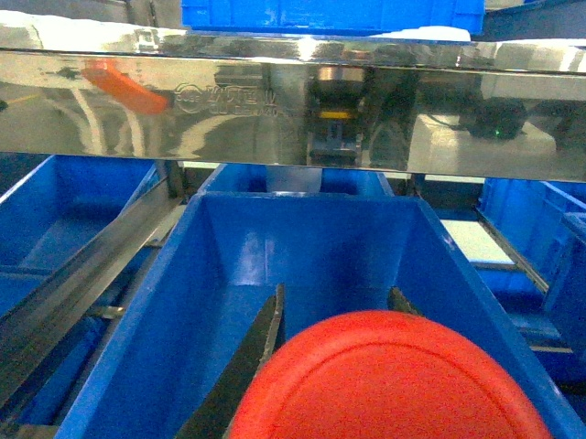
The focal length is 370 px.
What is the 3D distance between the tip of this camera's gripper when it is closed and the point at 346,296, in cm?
54.2

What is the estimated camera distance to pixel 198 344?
0.505 meters

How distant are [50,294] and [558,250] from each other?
855 mm

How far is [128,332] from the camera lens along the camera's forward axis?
1.019ft

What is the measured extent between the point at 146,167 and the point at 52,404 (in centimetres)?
75.1

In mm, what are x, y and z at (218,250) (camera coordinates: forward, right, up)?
(613, -138, -38)

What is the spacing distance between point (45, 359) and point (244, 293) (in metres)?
0.298

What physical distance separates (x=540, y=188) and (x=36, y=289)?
2.937 ft

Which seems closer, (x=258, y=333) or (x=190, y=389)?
(x=258, y=333)

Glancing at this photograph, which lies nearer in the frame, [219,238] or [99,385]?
[99,385]

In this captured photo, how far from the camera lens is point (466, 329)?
15.28 inches

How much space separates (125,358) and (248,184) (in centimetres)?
66.3

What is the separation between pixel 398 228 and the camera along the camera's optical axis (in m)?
0.589

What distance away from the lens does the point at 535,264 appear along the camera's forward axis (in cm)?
73.7

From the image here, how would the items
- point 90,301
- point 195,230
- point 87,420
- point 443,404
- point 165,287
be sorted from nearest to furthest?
1. point 443,404
2. point 87,420
3. point 165,287
4. point 195,230
5. point 90,301

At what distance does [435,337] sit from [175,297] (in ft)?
1.301

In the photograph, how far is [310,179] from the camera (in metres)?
0.880

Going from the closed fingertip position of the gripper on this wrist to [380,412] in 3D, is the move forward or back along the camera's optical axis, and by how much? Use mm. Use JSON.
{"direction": "back", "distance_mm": 42}

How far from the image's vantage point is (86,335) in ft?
1.977

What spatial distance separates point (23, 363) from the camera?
494 mm

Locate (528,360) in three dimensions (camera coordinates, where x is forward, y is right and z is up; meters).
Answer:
(0.302, 0.187, -0.110)

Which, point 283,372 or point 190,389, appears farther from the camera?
point 190,389

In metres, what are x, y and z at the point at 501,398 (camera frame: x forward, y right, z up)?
(0.065, 0.035, -0.030)

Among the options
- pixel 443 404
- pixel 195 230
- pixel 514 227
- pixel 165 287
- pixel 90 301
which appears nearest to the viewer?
pixel 443 404

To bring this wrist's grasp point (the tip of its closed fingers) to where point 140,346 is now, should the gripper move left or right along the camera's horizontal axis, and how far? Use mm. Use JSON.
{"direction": "left", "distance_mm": 150}

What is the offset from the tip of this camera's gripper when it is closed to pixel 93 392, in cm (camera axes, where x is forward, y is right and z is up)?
(16.0, -15.5, -9.5)

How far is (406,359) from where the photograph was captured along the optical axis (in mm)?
63
